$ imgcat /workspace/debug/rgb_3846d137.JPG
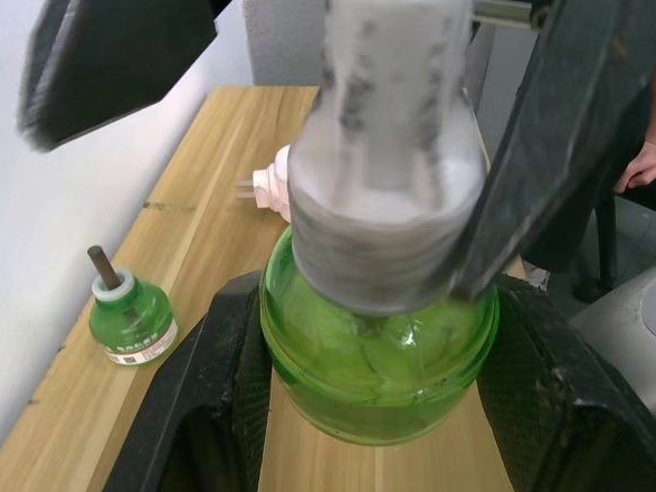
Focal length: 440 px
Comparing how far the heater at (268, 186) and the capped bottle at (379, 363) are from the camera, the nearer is the capped bottle.
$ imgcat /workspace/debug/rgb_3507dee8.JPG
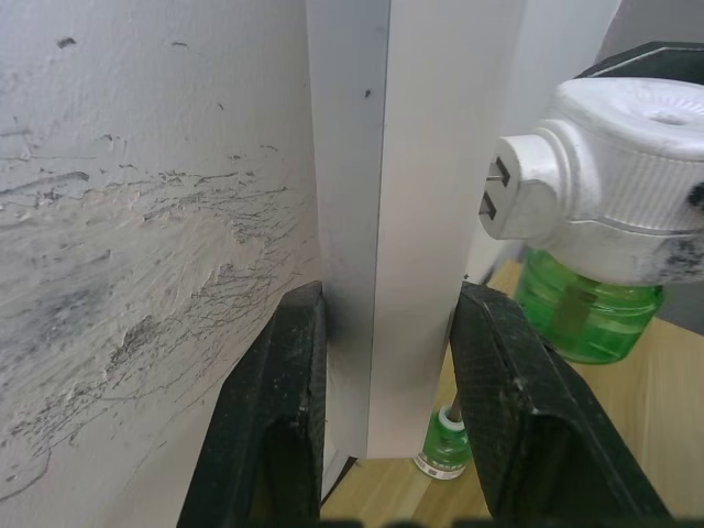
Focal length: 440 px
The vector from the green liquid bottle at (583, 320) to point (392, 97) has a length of 104 mm.
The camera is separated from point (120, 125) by 92 mm.
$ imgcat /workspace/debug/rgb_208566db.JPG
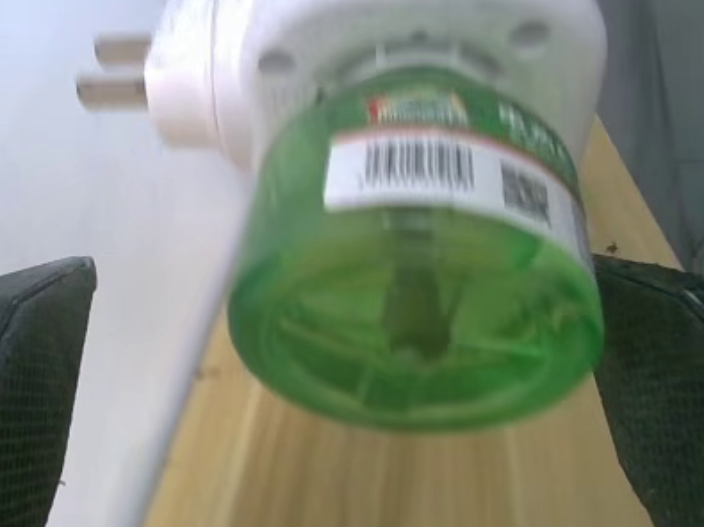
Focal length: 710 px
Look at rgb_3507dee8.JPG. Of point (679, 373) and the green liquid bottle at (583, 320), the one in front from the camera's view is the green liquid bottle at (583, 320).
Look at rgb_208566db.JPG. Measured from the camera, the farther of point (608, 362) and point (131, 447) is point (131, 447).
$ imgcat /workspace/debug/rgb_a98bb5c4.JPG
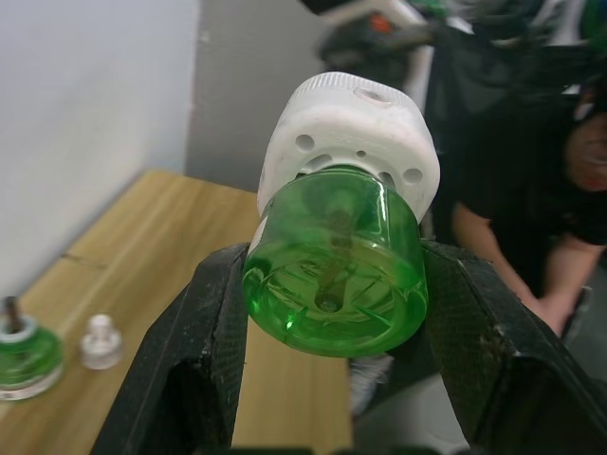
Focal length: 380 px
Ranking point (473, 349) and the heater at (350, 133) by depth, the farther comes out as the heater at (350, 133).
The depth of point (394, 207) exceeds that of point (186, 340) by 27 mm.
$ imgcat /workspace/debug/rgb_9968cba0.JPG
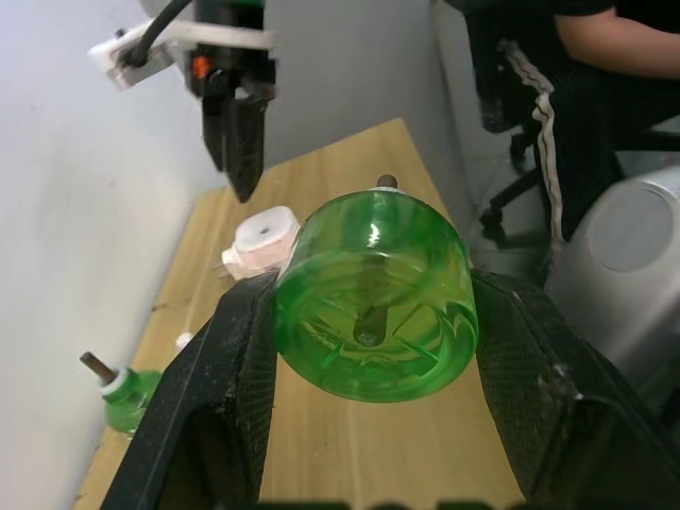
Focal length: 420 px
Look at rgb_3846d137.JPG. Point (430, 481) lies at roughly 198 mm from the camera.
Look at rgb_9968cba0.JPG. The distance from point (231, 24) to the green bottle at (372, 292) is 221 mm.
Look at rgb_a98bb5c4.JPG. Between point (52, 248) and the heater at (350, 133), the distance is 362 mm.
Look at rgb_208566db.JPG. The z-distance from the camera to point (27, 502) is 71 mm.
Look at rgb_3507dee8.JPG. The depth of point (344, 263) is 81 mm.
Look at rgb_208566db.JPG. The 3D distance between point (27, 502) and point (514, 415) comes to 59 mm.
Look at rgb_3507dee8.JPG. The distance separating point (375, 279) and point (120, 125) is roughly 64 mm.
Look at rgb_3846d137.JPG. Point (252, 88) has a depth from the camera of 502 mm.
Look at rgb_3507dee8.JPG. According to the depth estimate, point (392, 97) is 63 mm from the camera.
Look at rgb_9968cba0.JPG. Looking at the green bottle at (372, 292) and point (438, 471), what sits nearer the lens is the green bottle at (372, 292).
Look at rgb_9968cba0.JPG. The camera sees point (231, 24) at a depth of 239 mm.
